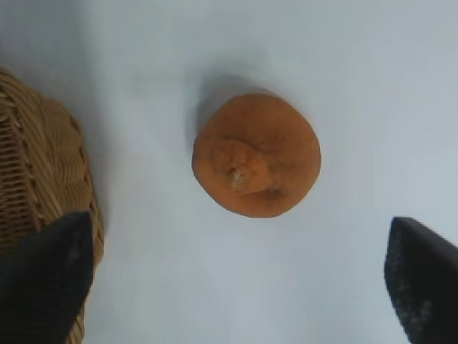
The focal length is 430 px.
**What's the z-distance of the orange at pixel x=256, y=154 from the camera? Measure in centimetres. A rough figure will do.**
About 26cm.

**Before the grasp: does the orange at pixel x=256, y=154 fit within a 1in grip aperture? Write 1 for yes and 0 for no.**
0

